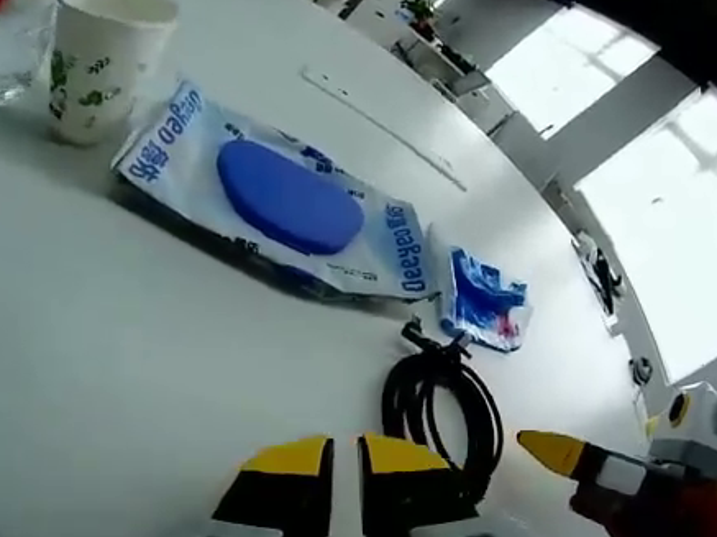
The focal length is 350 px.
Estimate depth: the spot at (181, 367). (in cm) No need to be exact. About 13 cm.
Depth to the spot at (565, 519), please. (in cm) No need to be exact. Close to 25 cm.
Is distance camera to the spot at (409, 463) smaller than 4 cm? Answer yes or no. no
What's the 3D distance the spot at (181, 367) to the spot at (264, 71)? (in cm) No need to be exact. I'd say 31 cm.
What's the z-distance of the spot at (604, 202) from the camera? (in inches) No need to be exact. Close to 86 in.
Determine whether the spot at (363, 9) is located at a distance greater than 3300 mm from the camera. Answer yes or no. no
